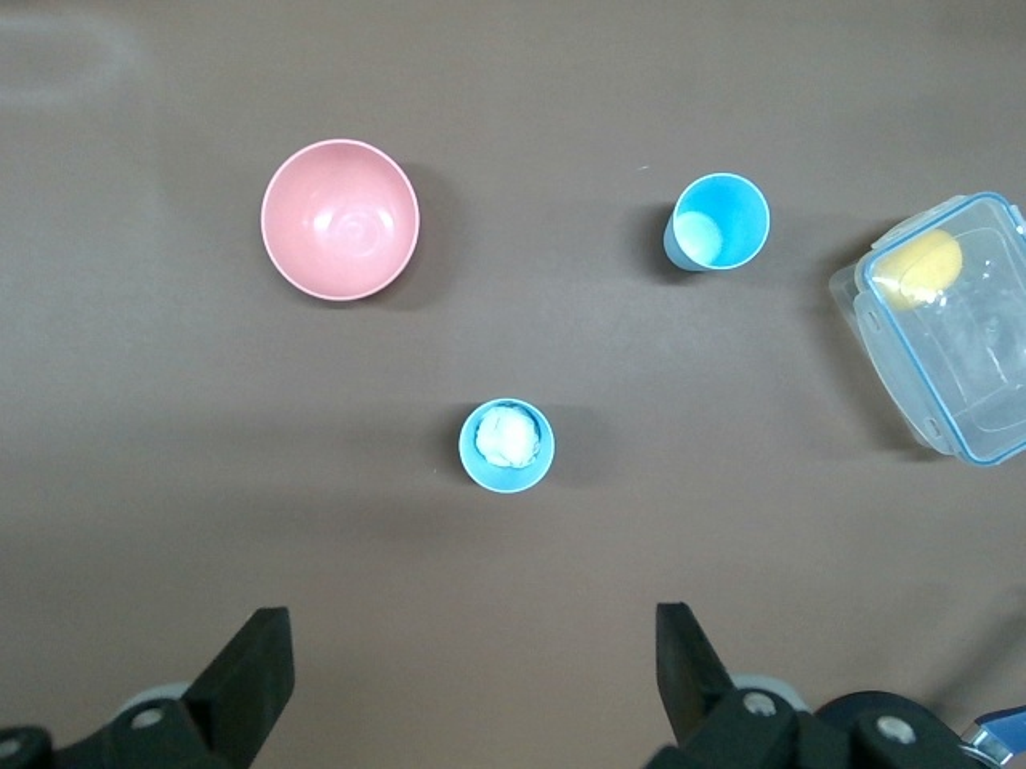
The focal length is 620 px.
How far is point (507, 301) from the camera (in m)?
0.576
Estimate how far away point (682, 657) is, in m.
0.123
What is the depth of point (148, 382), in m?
0.585
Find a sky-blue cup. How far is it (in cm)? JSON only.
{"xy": [717, 228], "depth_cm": 56.3}
